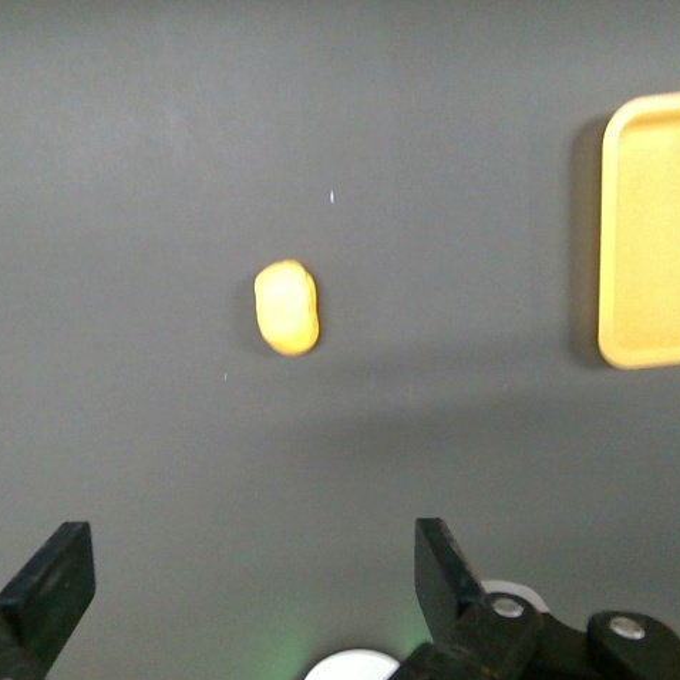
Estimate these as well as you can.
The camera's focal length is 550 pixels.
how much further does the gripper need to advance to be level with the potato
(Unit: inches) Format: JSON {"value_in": 15.3}
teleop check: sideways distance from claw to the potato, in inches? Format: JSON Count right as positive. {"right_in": 0.3}
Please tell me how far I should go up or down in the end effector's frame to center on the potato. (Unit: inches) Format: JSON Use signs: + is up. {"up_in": 2.7}
